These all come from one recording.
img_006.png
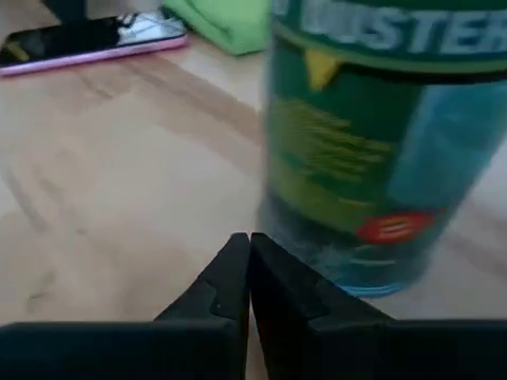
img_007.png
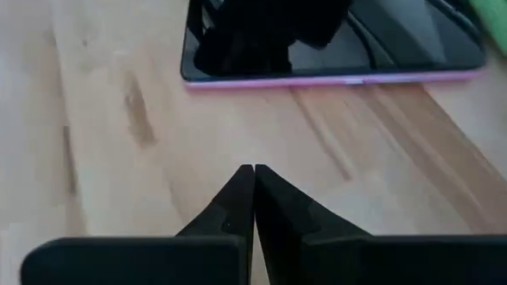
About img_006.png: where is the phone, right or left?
Left
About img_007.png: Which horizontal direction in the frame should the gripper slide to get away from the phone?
Left
